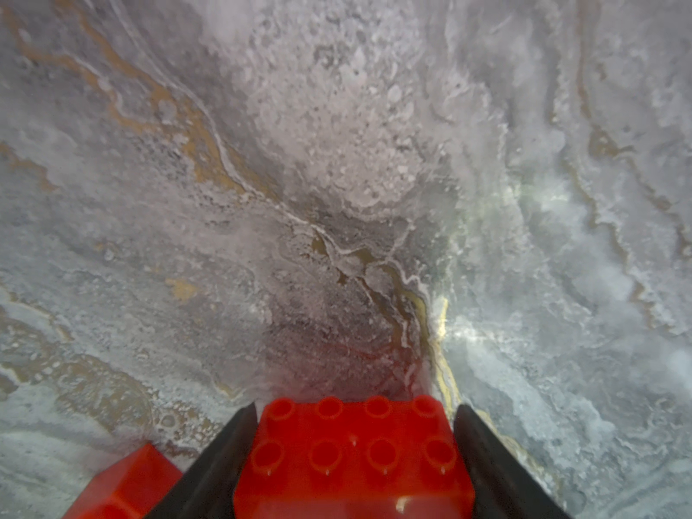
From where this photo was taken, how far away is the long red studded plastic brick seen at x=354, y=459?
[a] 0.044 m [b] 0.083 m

[b]

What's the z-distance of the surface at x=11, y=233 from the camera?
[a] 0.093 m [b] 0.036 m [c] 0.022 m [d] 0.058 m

[a]

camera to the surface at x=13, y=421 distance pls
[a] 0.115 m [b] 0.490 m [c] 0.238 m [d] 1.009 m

[a]

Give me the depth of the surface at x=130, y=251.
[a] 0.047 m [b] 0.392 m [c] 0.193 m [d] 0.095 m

[d]

